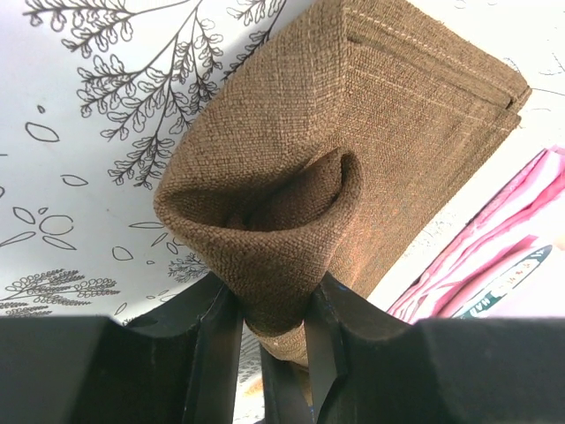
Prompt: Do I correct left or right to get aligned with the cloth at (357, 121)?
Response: The cloth at (357, 121)? right.

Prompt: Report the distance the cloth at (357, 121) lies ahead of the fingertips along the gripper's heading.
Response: Looks like 2.8 centimeters.

